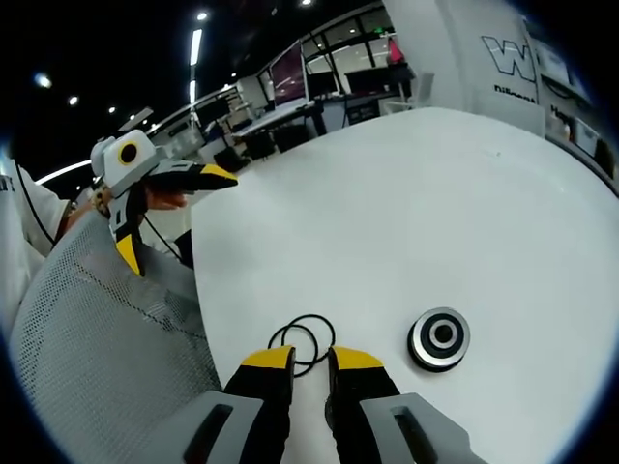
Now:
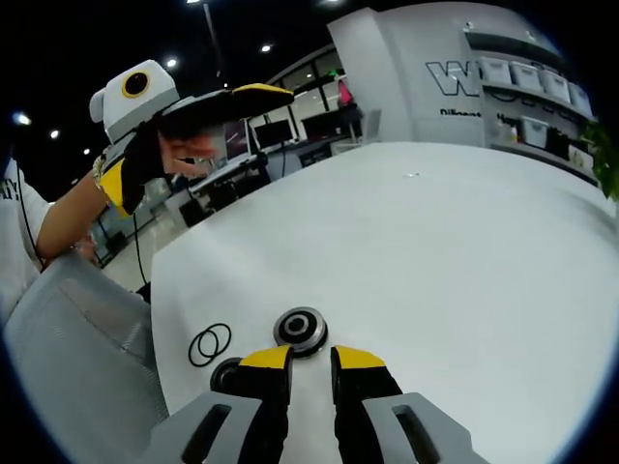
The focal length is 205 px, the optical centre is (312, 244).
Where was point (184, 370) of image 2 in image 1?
hidden
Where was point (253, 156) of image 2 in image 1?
[311, 101]
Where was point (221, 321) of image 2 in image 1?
[312, 312]
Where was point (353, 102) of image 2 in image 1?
[403, 62]
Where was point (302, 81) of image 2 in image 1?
[344, 36]
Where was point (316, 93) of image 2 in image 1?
[361, 48]
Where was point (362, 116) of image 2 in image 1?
[413, 77]
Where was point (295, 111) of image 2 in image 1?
[337, 64]
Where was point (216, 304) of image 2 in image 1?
[299, 285]
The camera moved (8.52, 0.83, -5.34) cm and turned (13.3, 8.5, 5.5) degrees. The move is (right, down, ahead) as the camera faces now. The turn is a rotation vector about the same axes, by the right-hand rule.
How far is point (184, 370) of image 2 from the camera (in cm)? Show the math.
In image 1: hidden, so can't triangulate
Depth ≈ 14.6 cm
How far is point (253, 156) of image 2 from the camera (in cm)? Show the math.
In image 1: (311, 101)
Lens distortion: too large to triangulate
Depth ≈ 66.2 cm
